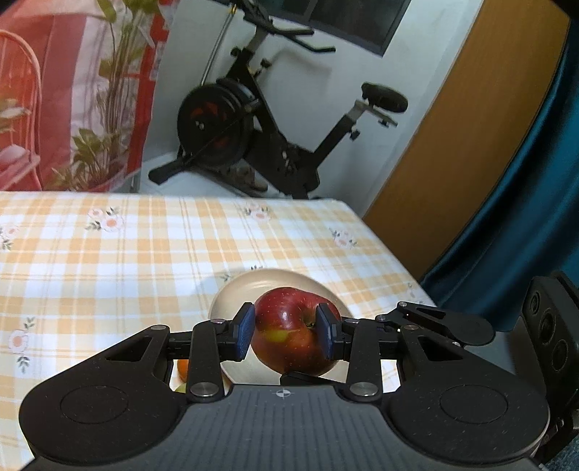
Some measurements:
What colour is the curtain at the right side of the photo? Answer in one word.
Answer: Blue
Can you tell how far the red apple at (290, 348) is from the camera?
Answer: ~140 mm.
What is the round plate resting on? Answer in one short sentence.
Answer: The plate is on a table covered with a checked, floral-patterned cloth.
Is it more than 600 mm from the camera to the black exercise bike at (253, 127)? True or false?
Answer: True.
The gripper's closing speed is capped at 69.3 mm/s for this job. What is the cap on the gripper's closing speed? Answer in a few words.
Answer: 69.3 mm/s
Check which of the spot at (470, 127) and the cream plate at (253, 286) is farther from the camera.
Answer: The spot at (470, 127).
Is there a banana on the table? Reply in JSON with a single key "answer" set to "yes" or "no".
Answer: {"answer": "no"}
